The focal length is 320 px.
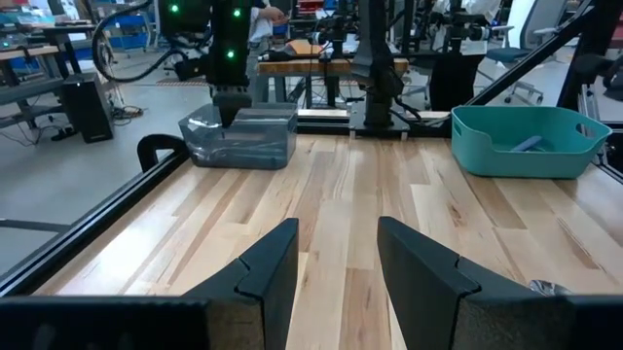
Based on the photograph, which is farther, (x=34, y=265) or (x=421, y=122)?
(x=421, y=122)

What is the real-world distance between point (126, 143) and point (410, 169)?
322.2cm

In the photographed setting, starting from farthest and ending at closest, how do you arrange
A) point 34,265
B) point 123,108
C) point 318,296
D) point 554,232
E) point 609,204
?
1. point 123,108
2. point 609,204
3. point 554,232
4. point 34,265
5. point 318,296

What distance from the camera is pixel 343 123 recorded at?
2.331 feet

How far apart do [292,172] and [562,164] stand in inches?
16.55

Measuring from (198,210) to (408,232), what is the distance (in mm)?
407

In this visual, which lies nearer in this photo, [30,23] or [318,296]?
[318,296]

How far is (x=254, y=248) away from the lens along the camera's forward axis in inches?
3.10

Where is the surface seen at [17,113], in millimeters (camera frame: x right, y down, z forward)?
(-3222, -700, 3394)

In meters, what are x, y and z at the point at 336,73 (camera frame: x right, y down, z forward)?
(0.117, -0.535, 1.616)

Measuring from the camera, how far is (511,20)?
12.314 ft

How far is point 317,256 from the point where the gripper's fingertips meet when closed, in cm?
26.0

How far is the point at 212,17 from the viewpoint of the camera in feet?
1.423

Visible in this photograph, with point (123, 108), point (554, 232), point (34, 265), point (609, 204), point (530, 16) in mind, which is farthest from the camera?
point (123, 108)

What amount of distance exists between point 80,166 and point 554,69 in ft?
17.667

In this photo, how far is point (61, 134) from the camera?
3224 millimetres

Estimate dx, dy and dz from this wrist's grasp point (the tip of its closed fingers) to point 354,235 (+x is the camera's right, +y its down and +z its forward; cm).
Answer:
(4.1, 5.3, 27.9)

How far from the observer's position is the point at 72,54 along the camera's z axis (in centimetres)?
354.6

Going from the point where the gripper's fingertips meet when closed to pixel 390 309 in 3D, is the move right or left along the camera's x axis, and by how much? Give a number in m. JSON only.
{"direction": "right", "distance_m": 0.062}

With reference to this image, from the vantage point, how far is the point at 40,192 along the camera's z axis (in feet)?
7.420

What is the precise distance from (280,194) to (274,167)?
0.282ft

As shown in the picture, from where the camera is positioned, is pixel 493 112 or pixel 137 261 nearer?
pixel 137 261

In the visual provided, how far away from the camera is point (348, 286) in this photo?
1.047 feet

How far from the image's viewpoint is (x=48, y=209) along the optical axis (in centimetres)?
206.3

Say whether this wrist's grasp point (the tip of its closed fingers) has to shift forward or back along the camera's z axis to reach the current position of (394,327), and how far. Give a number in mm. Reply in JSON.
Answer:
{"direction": "forward", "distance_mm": 168}

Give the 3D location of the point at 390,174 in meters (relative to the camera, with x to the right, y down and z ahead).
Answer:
(0.128, -0.005, 0.524)

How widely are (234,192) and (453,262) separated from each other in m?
0.446
